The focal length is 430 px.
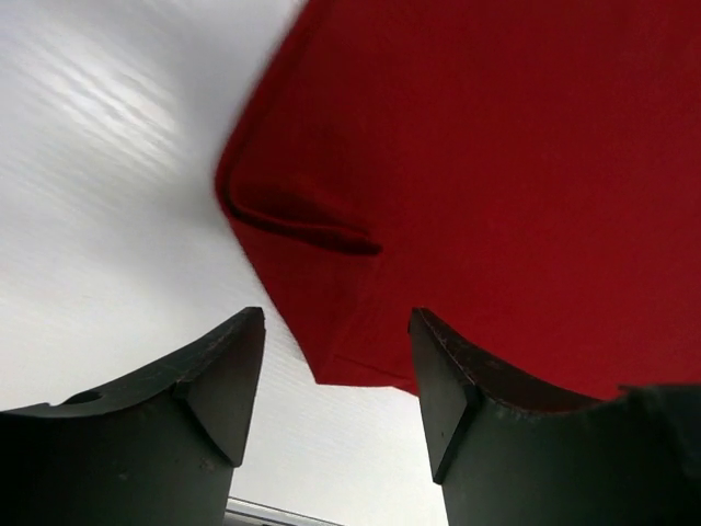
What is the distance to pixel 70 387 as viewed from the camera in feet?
0.631

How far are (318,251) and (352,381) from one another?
8.3 centimetres

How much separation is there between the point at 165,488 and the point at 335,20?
0.467ft

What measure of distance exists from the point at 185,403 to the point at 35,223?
10.9cm

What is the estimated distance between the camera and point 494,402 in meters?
0.079

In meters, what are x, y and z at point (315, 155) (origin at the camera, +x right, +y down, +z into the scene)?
(-0.014, -0.043, 0.163)

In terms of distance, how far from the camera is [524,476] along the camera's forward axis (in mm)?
66

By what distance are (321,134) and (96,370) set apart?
5.70 inches

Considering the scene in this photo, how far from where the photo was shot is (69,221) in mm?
155

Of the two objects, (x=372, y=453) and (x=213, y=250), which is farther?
(x=372, y=453)

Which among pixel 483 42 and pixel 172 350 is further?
pixel 172 350

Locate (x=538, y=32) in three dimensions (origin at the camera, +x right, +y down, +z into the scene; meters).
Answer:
(0.068, -0.087, 0.157)

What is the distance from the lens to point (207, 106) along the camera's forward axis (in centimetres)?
14.6

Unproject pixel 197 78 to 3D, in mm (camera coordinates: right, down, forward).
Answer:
(-52, -63, 141)

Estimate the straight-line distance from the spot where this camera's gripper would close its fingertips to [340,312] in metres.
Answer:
0.055

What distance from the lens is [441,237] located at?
195 millimetres

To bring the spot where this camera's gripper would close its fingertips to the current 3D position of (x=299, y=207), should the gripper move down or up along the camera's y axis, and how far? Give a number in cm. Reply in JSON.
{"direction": "up", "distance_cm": 4.1}

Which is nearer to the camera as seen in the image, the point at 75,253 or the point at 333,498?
the point at 75,253

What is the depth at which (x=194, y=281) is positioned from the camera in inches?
7.06

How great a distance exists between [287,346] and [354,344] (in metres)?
0.033

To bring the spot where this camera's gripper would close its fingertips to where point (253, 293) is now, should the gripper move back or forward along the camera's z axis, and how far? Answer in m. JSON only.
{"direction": "forward", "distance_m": 0.040}

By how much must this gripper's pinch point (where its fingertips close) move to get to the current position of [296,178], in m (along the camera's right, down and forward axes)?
(-0.016, -0.051, 0.017)

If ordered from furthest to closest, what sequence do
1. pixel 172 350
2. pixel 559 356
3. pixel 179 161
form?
pixel 559 356
pixel 172 350
pixel 179 161

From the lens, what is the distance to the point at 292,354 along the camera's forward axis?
0.212 metres

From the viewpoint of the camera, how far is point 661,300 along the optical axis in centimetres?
25.5

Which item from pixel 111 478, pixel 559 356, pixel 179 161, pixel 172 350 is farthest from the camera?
pixel 559 356

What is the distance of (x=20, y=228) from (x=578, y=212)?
0.768 ft
